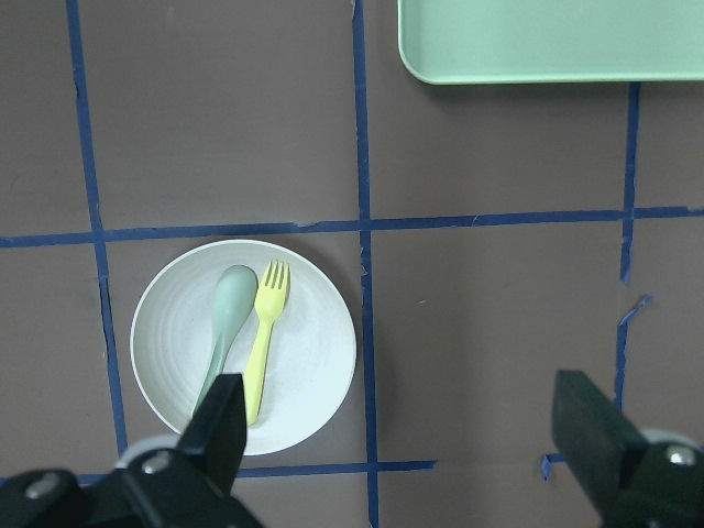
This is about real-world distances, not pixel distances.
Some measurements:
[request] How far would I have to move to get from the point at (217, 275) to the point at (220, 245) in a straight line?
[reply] Straight line: 3.4 cm.
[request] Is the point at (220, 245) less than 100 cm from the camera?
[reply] Yes
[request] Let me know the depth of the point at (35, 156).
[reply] Approximately 44.3 cm.
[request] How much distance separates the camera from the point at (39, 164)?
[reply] Estimated at 44.5 cm.
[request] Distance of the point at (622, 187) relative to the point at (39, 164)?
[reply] About 51.2 cm.
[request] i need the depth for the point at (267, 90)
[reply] Roughly 43.8 cm from the viewpoint.
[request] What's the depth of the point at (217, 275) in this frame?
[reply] 46.2 cm.
